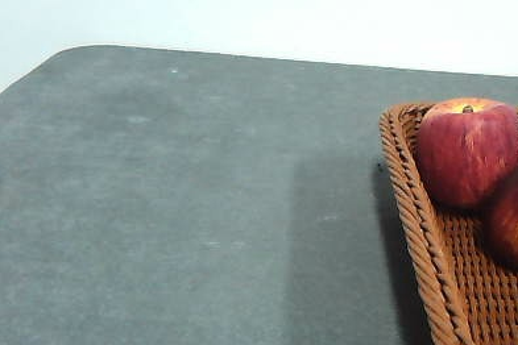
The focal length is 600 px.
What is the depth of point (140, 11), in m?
0.664
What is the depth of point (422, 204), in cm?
29.8
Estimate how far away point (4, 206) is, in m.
0.386
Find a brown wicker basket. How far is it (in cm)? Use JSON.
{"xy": [501, 340], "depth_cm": 30.0}
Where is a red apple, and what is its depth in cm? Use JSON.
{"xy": [469, 145], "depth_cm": 36.7}
